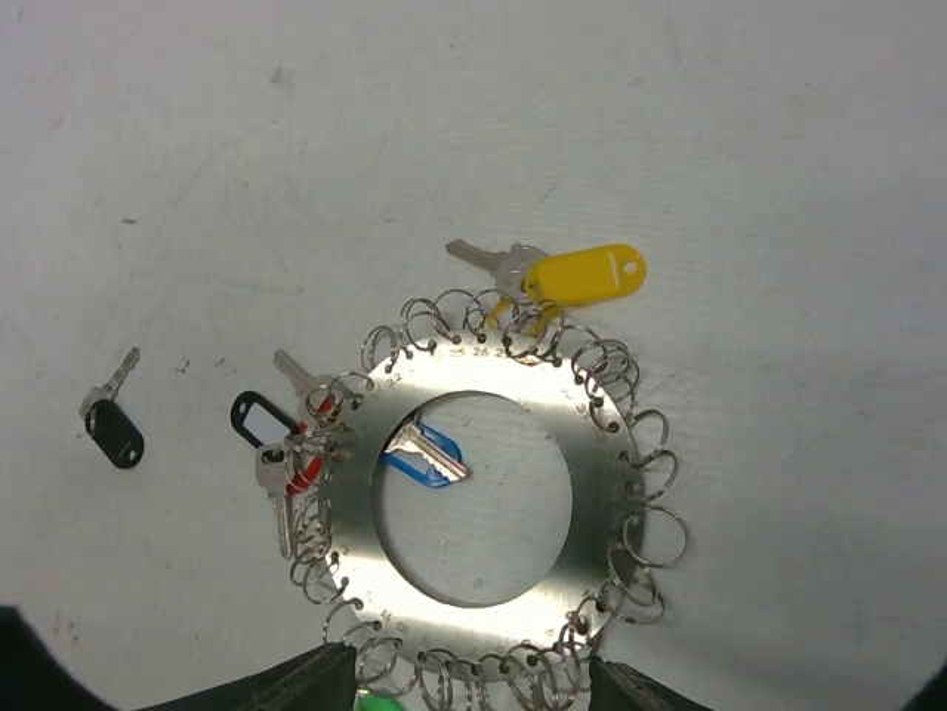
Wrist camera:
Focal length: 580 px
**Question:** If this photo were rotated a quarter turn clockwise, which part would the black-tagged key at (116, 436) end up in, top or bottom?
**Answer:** Top.

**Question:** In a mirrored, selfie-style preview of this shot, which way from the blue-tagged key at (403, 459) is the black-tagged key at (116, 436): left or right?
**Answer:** Right.

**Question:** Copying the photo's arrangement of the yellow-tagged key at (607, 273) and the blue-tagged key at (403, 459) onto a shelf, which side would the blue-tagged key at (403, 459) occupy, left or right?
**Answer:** Left.

